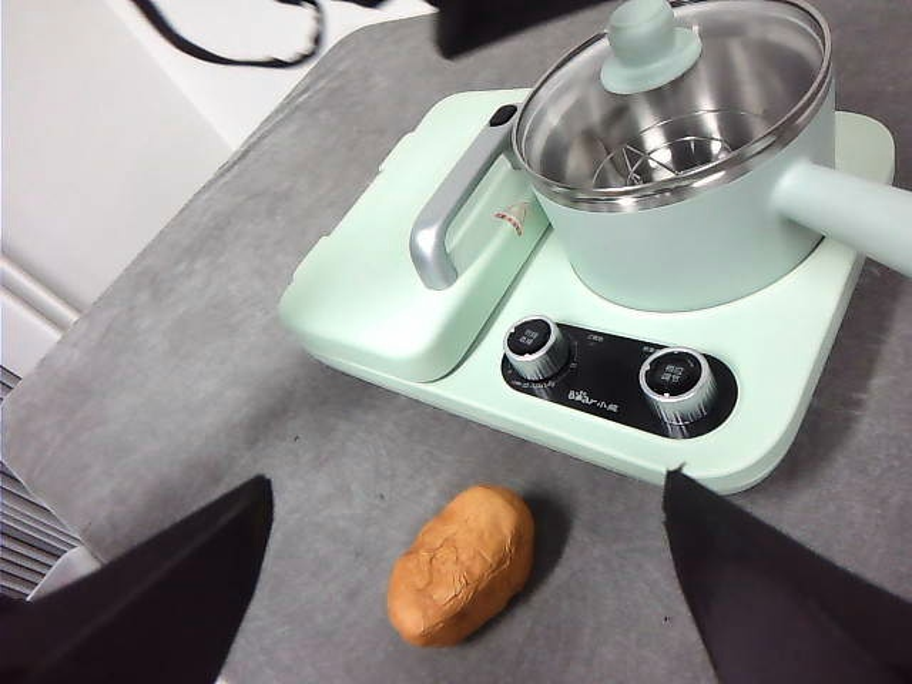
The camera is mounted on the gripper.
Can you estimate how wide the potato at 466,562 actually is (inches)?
2.3
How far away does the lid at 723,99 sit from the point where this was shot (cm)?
32.5
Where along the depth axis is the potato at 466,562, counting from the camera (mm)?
332
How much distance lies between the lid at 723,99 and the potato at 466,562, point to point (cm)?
26.9
